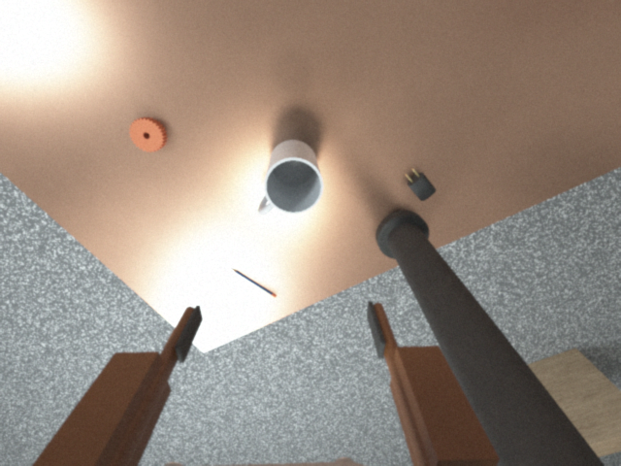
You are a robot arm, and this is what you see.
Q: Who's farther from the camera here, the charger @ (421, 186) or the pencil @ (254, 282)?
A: pencil
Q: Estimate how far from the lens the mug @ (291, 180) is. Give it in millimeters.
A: 447
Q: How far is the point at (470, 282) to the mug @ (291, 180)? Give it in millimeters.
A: 1525
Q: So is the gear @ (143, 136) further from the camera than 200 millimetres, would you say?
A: Yes
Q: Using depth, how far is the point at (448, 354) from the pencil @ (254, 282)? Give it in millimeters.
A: 355
